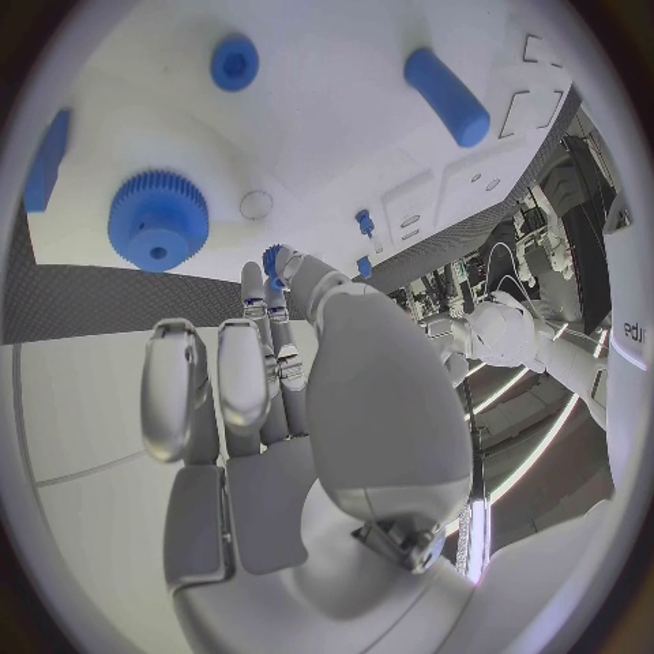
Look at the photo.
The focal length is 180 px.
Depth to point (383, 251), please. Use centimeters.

26.9

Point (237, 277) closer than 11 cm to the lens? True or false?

False

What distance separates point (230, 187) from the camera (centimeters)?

9.1

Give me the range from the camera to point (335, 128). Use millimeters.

77

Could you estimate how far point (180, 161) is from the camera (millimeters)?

60

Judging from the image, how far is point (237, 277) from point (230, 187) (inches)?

4.3

